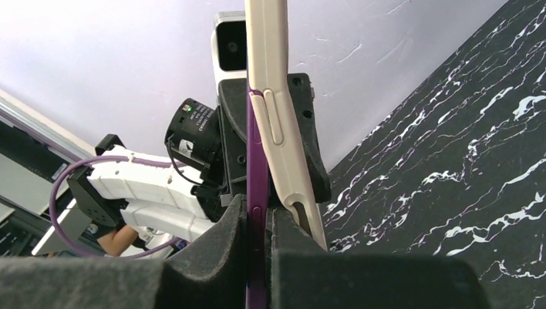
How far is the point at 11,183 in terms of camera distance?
2.757 meters

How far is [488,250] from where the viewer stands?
1.129 ft

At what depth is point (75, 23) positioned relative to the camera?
657 millimetres

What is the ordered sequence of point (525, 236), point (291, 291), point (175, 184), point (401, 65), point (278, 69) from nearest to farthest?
point (291, 291), point (278, 69), point (525, 236), point (175, 184), point (401, 65)

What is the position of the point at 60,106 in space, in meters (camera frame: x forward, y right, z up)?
(0.730, -0.462, 0.104)

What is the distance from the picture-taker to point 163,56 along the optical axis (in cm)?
68.4

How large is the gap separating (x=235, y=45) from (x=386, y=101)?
523 millimetres

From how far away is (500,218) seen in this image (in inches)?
13.99

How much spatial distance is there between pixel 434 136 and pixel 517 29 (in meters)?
0.215

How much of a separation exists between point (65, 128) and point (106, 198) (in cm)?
37.9

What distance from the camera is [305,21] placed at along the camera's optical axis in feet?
2.154

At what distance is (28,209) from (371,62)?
310.8 centimetres

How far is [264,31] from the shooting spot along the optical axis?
4.10 inches

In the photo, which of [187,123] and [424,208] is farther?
[424,208]

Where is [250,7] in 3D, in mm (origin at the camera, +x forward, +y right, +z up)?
(103, -7, 45)

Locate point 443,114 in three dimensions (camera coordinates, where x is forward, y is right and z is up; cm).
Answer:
(55.1, 28.3, 6.6)

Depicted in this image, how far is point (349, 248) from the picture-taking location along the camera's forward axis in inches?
20.86

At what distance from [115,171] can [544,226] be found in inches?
19.29

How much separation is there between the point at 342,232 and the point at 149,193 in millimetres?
325

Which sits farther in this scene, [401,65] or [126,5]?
[401,65]

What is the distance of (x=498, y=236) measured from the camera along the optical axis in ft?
1.130

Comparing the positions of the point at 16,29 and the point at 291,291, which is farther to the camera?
the point at 16,29

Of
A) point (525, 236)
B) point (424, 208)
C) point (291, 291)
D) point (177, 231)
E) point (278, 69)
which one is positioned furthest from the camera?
point (177, 231)
